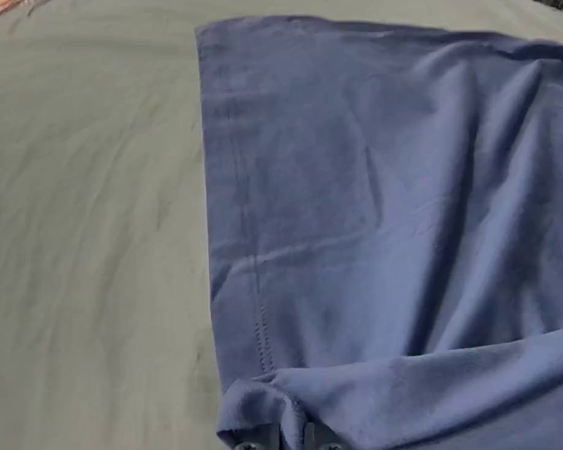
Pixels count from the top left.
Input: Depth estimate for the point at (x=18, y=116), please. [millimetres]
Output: The depth is 251 millimetres.
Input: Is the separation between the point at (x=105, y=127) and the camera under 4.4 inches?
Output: nope
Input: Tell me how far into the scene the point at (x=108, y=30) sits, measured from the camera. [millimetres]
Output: It's about 372 millimetres away.
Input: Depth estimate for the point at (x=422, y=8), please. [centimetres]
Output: Approximately 46.2 centimetres.
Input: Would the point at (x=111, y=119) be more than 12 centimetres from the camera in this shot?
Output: yep
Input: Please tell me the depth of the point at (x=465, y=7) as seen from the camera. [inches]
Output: I'd say 20.8 inches.
